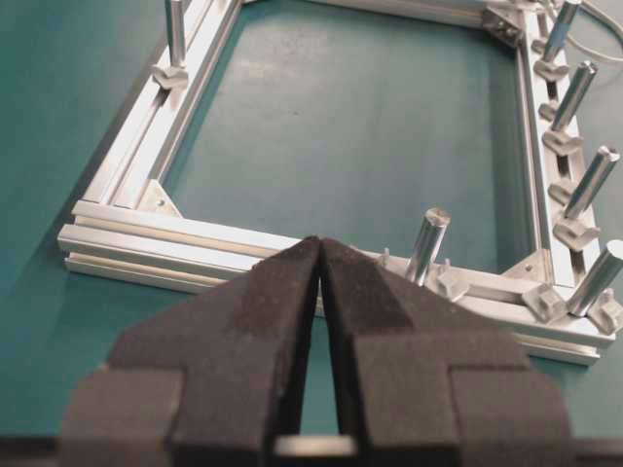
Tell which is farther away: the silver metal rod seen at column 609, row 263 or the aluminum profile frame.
It would be the aluminum profile frame.

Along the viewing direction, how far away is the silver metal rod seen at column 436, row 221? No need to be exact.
30cm or so.

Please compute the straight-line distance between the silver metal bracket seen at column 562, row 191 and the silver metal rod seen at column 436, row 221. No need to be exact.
Around 13cm, point to point.

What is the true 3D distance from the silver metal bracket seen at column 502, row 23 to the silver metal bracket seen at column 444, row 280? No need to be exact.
30cm or so.

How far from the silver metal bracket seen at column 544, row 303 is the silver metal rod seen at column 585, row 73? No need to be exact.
Around 15cm, point to point.

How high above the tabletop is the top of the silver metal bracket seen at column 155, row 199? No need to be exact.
It reaches 2cm.

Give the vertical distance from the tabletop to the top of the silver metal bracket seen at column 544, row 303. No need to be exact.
It reaches 3cm.

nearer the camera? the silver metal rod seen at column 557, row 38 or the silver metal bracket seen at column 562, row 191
The silver metal bracket is closer.

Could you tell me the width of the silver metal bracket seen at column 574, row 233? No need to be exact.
2cm or so.

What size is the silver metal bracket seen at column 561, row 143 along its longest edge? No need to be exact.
close to 3cm

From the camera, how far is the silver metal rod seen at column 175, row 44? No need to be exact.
I'd say 42cm.

